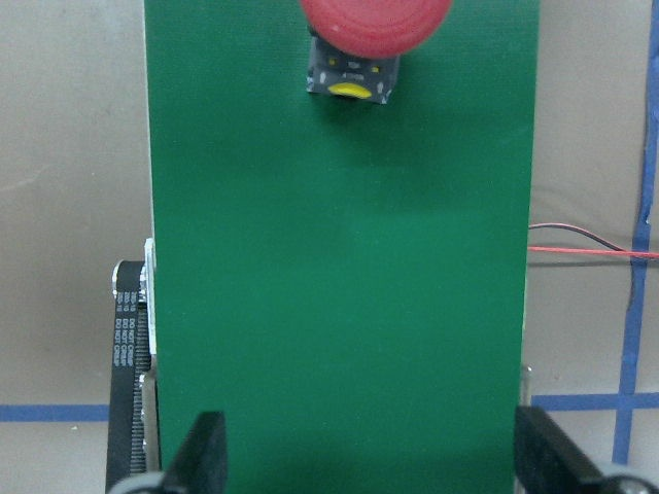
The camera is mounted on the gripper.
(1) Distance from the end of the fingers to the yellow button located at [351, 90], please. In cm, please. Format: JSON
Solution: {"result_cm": 11.3}
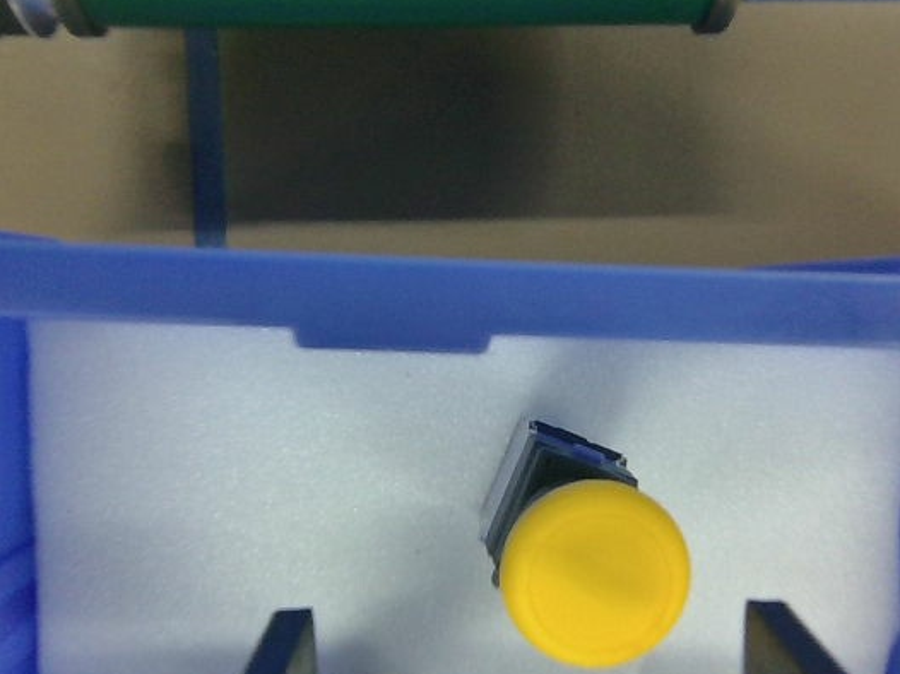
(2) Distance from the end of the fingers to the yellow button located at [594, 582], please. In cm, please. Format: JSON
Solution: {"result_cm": 1.7}
